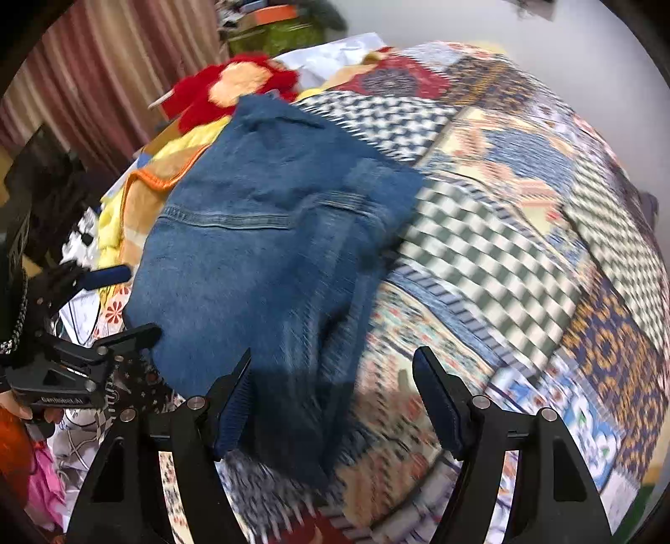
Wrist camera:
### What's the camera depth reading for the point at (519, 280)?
161 millimetres.

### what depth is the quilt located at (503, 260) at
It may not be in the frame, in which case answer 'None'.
170 millimetres.

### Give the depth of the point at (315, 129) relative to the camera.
185 millimetres.

